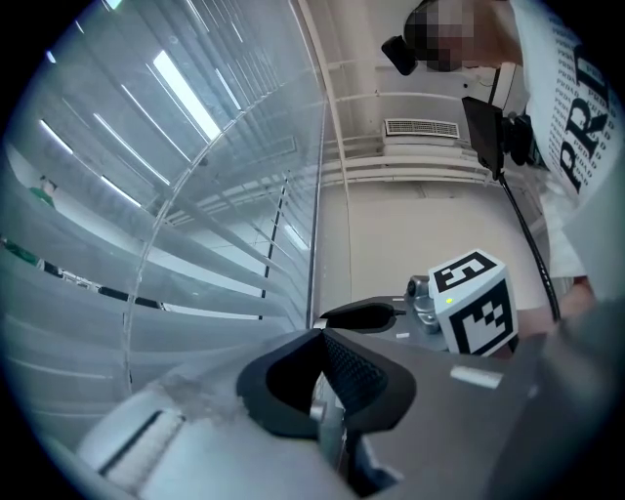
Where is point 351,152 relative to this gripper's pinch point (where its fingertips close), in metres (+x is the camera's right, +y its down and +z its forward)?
(0.429, -1.239, 1.444)

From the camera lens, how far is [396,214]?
1561 mm

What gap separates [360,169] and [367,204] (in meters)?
0.430

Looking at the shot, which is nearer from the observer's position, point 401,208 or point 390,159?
point 390,159

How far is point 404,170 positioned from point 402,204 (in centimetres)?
42.3

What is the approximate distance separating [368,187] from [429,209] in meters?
0.821

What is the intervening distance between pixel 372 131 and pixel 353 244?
1.417m

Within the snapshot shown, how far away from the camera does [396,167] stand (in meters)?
1.353

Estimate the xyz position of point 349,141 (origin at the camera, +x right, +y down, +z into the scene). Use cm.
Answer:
(40.7, -130.6, 148.4)

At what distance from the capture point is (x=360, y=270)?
140.5 cm

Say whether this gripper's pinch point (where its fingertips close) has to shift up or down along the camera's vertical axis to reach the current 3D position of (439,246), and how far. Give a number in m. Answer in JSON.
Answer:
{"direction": "up", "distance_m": 0.105}

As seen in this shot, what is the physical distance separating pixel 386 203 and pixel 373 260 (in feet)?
2.467

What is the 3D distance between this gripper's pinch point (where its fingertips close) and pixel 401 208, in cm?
188.6

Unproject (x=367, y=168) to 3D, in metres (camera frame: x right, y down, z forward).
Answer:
(0.561, -0.879, 1.394)

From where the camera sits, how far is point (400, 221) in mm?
1523

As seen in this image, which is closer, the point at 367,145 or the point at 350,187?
the point at 367,145

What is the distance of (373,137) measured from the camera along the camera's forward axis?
1411 millimetres

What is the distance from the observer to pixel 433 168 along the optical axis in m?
1.285

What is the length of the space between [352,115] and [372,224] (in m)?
1.289

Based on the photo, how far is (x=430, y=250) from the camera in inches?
53.38

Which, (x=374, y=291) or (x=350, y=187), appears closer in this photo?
(x=374, y=291)

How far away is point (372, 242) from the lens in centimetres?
148.4

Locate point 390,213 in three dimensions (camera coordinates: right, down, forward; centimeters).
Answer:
(87.7, -44.1, 157.8)

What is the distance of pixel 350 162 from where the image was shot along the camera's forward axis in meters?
1.284
